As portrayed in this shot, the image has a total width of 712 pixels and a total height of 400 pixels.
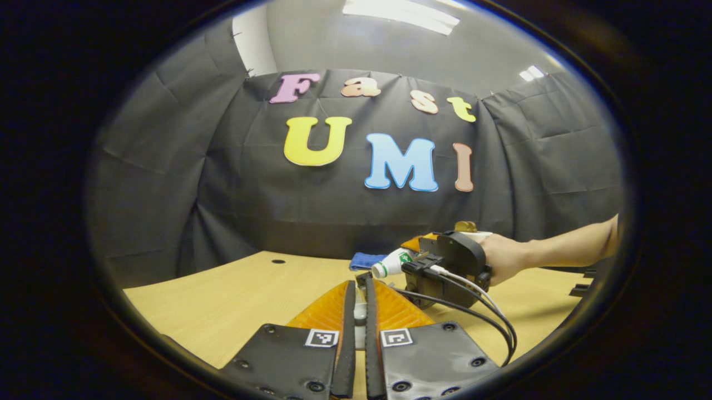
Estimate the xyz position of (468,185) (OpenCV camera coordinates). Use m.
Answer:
(0.636, -0.127, 0.860)

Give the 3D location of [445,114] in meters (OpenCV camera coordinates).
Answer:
(0.596, -0.685, 0.925)

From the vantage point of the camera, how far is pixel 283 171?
804 mm

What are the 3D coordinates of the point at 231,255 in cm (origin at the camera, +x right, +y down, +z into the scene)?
(-65.9, 30.6, 73.8)

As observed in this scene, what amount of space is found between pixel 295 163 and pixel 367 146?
14.78 inches

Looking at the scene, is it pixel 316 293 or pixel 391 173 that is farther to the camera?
pixel 391 173

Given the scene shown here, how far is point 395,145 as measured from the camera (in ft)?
2.820

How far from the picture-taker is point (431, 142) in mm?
870

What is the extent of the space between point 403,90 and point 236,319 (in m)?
1.441

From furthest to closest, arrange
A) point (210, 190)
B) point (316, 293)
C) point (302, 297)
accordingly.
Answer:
point (210, 190)
point (316, 293)
point (302, 297)

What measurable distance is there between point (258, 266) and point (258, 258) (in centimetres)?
12.9

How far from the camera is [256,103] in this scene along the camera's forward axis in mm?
839

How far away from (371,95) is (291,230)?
102.3cm

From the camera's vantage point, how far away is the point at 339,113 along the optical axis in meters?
0.898

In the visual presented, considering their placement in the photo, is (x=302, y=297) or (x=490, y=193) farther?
(x=490, y=193)

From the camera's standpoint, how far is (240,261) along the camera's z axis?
0.556 meters

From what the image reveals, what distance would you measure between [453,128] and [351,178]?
0.763m

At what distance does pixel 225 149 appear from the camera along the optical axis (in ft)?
2.507

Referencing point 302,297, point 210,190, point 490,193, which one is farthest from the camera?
point 490,193

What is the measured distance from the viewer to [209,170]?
0.734 metres

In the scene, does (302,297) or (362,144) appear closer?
(302,297)

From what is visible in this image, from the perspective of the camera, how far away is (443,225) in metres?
0.823

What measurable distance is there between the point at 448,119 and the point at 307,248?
3.958 feet
